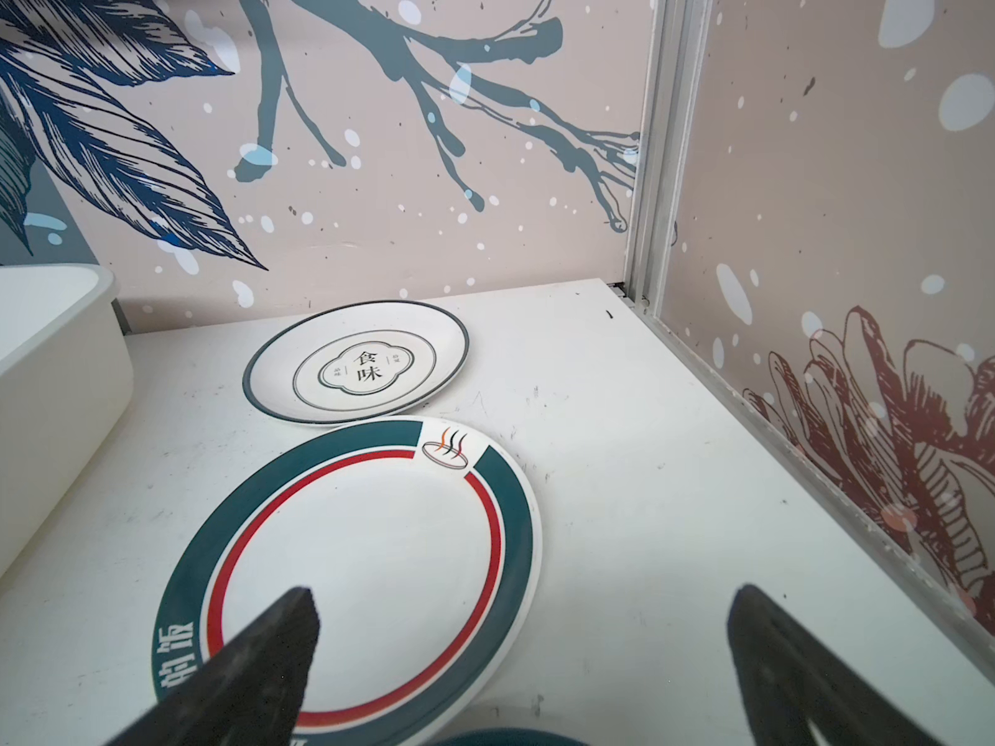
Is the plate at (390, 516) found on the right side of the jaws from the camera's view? No.
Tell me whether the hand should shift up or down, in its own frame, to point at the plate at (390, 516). Down.
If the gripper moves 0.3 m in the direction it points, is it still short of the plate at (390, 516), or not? No.
